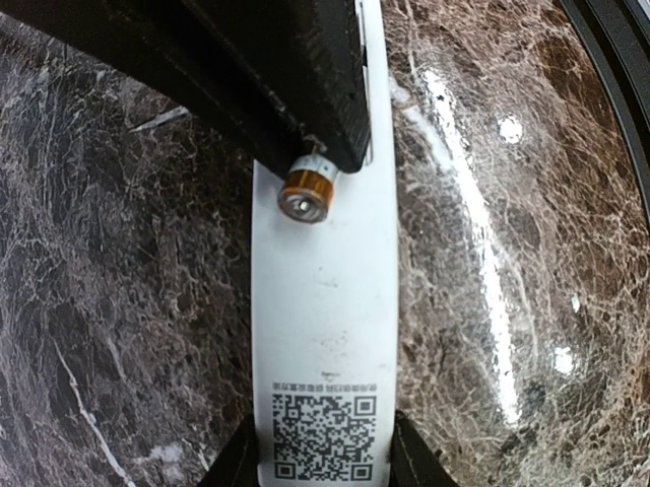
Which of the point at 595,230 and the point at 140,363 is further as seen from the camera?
the point at 140,363

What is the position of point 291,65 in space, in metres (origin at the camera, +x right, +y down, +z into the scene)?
(-0.003, -0.024, 0.043)

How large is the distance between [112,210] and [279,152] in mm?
85

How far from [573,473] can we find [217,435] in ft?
0.437

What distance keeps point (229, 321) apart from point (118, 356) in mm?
51

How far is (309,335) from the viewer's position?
0.266 feet

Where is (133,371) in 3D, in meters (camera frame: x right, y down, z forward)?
(-0.068, 0.047, 0.111)

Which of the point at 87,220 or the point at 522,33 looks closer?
the point at 522,33

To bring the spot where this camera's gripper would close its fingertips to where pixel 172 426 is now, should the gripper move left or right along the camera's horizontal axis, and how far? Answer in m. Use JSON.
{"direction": "left", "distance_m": 0.055}

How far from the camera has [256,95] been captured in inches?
2.41

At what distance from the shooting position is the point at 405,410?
97 mm

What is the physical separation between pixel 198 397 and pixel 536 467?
123 mm

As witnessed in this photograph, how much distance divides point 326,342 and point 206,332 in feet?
0.155

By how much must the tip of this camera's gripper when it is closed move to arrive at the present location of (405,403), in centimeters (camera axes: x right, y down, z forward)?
(2.5, -0.5, 0.5)

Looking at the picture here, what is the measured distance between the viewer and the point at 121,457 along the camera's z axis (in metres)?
0.111

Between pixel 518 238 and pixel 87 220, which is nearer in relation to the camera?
pixel 518 238

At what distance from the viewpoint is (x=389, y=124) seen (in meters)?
0.084

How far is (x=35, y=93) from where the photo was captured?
0.428 ft

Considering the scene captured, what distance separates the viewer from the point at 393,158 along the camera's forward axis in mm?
83

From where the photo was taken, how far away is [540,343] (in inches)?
3.63

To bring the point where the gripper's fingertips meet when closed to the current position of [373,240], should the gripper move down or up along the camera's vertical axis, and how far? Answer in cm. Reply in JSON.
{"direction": "up", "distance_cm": 5.5}

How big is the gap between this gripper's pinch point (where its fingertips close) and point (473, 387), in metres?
0.047

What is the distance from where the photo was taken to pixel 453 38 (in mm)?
102

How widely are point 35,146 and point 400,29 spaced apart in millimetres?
171

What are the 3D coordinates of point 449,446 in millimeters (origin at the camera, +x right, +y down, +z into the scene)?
(43, 65, 94)
